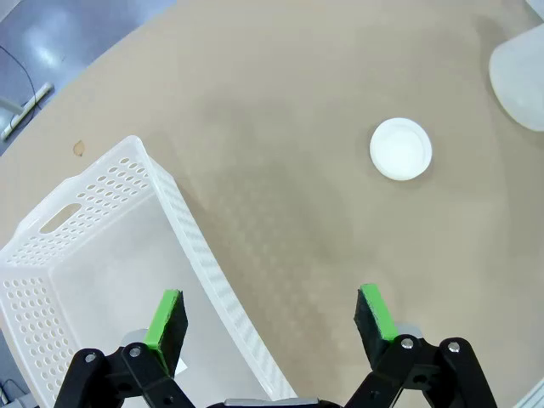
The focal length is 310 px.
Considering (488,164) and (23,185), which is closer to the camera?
(488,164)

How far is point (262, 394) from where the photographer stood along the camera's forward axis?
0.235 meters

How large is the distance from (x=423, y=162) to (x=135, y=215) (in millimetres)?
259

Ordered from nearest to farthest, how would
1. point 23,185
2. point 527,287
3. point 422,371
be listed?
point 422,371, point 527,287, point 23,185

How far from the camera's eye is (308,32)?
0.891 ft

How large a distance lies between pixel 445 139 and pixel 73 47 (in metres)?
1.875

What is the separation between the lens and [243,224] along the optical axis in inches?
10.05

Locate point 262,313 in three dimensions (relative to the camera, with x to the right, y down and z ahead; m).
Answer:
(-0.007, 0.086, 0.245)

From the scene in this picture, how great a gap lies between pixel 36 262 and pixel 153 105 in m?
0.199

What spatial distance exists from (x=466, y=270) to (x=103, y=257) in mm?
336

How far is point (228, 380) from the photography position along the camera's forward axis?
0.240 metres

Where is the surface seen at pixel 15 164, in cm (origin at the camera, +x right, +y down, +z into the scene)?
(-32.7, -5.8, 29.5)

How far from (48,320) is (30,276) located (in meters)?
0.048

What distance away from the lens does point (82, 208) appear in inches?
8.81

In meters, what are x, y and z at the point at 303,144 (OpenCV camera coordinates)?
(0.028, -0.055, 0.258)

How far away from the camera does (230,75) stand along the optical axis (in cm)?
27.3

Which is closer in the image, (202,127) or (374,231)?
(374,231)

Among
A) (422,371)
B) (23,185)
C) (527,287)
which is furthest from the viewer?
(23,185)

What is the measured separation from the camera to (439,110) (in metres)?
0.249

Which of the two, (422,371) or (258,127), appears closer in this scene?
(422,371)

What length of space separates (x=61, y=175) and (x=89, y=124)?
0.064m

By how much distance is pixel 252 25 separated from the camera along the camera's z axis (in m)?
0.279

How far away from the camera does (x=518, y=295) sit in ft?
0.719
